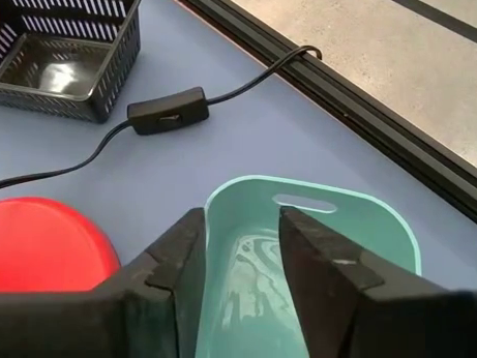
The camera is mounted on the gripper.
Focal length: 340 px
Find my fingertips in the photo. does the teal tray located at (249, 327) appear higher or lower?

Lower.

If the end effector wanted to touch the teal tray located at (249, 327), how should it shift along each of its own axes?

Right: 12 mm; down: 101 mm; forward: 58 mm.

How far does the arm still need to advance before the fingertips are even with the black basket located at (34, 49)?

Around 253 mm.

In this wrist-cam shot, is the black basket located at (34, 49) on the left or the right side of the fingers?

Left.

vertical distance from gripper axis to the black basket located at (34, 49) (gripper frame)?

Up: 53 mm.

